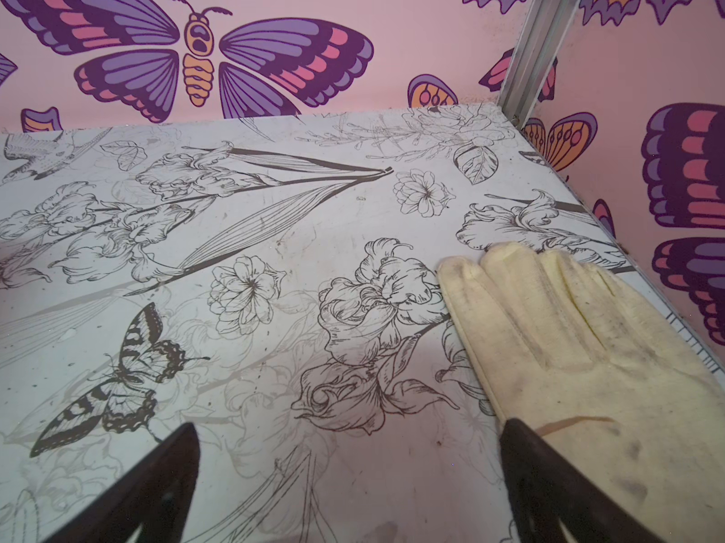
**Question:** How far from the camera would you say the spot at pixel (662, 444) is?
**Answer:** Approx. 6.6 inches.

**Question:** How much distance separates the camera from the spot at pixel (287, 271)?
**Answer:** Approx. 9.2 inches.

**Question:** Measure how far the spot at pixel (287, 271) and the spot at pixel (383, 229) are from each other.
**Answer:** Approx. 3.5 inches.

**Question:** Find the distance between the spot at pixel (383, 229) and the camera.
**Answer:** Approx. 10.4 inches.

